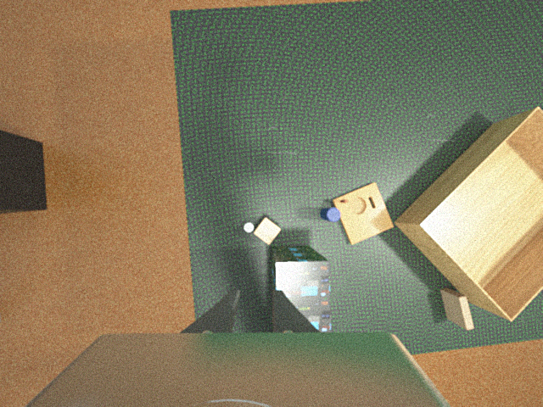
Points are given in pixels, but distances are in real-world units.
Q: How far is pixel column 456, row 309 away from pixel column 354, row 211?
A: 30.6cm
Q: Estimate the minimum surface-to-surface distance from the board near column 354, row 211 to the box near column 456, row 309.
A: 18.9cm
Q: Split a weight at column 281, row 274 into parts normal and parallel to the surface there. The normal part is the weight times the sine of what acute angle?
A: 89°
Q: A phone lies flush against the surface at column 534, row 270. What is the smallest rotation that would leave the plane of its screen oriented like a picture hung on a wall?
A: 0°
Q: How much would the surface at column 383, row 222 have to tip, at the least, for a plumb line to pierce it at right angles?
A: 0°
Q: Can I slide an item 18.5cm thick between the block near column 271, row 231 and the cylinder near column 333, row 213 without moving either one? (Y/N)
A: N
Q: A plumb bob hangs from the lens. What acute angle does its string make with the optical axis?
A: 3°
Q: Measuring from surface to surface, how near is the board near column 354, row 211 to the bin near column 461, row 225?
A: 1.0cm
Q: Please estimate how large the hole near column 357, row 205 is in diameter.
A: 4.1cm
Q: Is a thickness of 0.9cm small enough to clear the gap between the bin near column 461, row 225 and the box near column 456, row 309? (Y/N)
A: Y
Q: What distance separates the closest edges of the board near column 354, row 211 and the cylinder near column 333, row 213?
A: 1.1cm
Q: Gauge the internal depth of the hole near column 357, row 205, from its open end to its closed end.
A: 0.8cm
